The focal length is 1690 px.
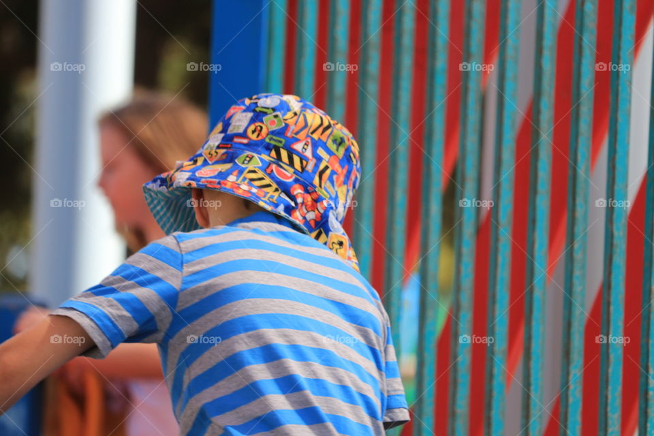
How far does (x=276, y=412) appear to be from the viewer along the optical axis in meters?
2.85

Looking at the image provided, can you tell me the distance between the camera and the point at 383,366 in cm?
333

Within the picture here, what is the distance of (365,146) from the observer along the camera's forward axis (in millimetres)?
4926

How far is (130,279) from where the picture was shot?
2770mm

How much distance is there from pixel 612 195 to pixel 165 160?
2.06 meters

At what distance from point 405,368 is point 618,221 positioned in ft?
13.6

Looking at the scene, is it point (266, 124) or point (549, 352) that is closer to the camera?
point (266, 124)

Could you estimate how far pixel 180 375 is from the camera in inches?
115

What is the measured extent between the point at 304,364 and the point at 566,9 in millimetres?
2138

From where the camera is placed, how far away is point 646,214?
4609 millimetres

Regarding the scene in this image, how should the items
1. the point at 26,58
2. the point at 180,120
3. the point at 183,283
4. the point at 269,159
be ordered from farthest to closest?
the point at 26,58 > the point at 180,120 > the point at 269,159 > the point at 183,283

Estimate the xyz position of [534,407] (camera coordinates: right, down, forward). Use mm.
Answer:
(567, 519, 4621)

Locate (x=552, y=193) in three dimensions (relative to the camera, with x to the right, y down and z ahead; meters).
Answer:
(0.63, -0.07, 4.71)

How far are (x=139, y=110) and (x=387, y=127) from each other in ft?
5.81

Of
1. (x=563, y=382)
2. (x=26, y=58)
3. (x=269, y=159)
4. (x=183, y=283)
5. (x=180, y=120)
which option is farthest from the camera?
(x=26, y=58)

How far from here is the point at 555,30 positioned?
473 centimetres

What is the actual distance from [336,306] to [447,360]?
1.68m

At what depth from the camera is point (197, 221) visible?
3592mm

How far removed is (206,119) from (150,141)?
35.1 inches

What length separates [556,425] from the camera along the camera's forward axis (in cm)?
464

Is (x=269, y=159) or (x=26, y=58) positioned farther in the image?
(x=26, y=58)

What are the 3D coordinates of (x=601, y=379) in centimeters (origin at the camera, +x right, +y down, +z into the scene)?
(74, 44, 457)

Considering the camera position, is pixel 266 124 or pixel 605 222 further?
pixel 605 222
